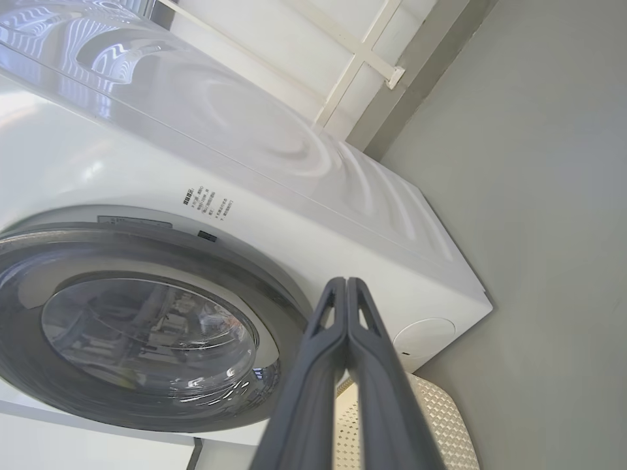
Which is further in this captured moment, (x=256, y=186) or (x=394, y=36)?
(x=394, y=36)

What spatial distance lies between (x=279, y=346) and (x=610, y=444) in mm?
371

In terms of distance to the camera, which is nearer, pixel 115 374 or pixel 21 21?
pixel 21 21

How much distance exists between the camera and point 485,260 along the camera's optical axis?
51.8 cm

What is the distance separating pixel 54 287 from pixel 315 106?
0.89m

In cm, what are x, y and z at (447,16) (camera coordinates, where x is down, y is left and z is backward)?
(-61.9, -37.9, -86.1)

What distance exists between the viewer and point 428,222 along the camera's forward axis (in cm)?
57.1

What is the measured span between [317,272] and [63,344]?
373mm

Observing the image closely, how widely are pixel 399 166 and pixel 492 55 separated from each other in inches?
13.54

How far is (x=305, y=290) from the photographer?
0.41 metres

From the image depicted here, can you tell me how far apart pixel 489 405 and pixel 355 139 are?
851 mm

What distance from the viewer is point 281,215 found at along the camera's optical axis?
349 millimetres

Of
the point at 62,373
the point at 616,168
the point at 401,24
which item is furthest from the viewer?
the point at 401,24

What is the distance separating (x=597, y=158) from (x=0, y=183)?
70.2cm

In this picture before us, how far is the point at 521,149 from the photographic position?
536 mm

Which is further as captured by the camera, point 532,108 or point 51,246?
point 532,108

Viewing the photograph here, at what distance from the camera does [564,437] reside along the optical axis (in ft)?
1.06

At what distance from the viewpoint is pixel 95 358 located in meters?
0.50

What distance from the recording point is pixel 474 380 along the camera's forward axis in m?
0.46

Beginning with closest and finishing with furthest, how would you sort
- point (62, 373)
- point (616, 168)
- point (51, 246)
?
point (51, 246) < point (616, 168) < point (62, 373)

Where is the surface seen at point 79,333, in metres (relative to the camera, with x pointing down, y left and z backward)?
(0.136, 0.324, -0.458)

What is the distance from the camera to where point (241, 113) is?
47.2cm

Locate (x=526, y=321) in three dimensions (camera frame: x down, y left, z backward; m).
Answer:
(0.119, -0.292, -0.415)
